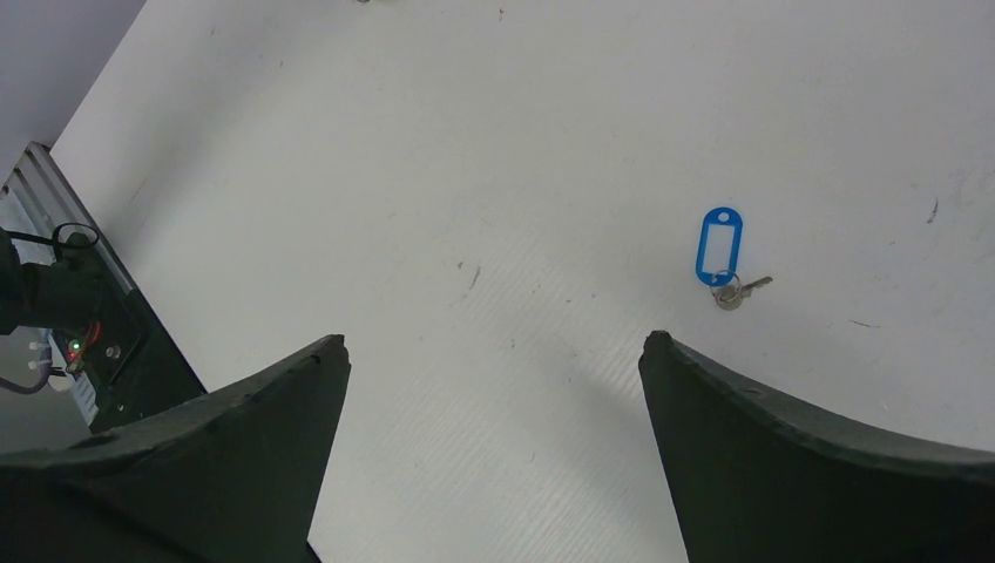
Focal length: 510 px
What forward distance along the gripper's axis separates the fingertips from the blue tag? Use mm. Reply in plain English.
Measured along the approach axis, the fingertips are short of the blue tag by 143 mm.
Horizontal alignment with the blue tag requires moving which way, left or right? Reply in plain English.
The lateral correction needed for the blue tag is to the right.
